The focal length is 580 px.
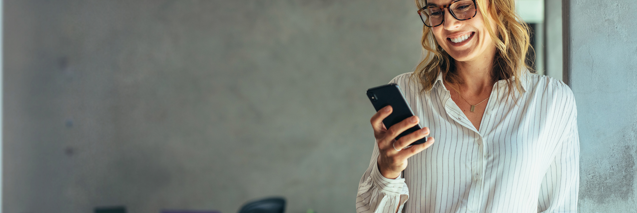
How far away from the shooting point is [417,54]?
444 centimetres

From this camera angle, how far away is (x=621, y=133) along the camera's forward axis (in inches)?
53.7

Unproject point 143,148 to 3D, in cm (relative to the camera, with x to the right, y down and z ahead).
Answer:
(-146, 35, 481)

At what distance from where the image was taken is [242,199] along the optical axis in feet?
15.2

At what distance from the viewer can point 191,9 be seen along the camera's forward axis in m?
4.83

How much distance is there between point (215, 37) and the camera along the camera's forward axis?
15.7 feet

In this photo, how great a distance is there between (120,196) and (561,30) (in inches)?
148

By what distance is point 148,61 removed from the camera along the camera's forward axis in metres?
4.86

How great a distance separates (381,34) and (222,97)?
138 cm

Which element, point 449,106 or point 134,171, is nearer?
point 449,106

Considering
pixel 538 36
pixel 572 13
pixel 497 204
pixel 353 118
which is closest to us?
pixel 497 204

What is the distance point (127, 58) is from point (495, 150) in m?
4.27

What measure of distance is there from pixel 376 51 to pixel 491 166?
3.42 metres

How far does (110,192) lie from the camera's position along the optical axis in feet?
15.8

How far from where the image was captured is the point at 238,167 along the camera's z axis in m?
4.67

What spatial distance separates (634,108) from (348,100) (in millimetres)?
3214

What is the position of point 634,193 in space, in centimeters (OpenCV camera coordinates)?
(75, 21, 136)

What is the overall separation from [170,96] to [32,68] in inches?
50.1

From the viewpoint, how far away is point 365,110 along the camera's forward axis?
4.50m

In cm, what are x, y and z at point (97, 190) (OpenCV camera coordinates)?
(-185, 71, 486)

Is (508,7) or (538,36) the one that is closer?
(508,7)

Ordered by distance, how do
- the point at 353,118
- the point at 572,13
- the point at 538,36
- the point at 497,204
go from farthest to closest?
1. the point at 353,118
2. the point at 538,36
3. the point at 572,13
4. the point at 497,204
